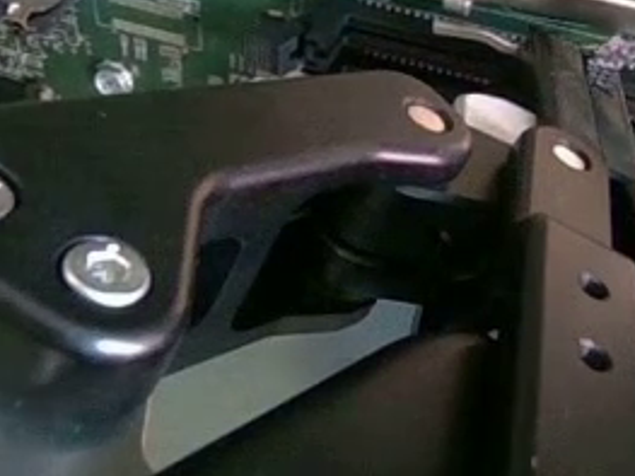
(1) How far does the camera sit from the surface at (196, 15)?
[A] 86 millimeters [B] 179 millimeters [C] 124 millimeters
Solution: B
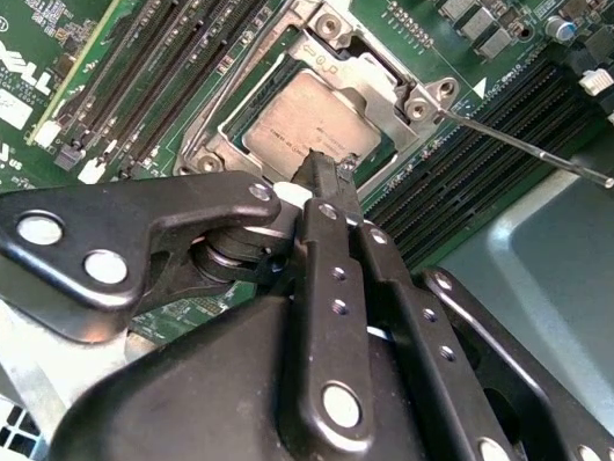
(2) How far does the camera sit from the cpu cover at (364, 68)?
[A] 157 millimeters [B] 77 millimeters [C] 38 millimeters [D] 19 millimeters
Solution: A
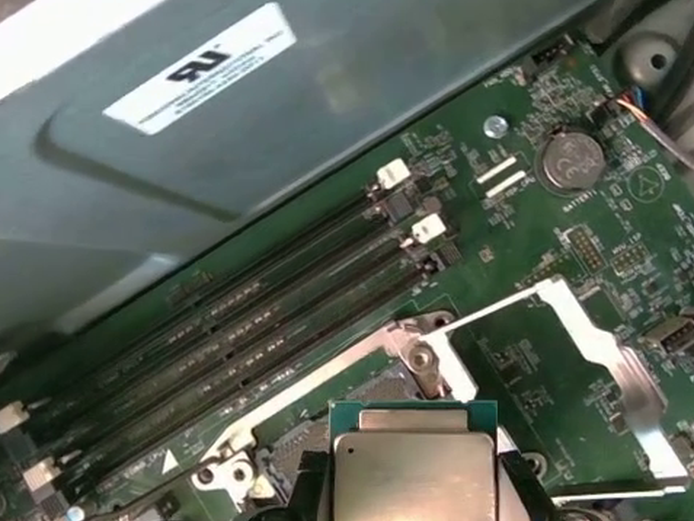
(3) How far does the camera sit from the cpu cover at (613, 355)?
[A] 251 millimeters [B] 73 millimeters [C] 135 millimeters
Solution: C
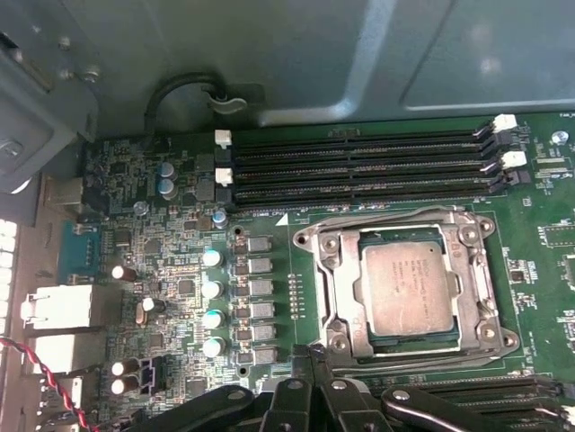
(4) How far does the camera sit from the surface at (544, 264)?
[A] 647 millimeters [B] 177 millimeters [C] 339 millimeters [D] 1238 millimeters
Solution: B
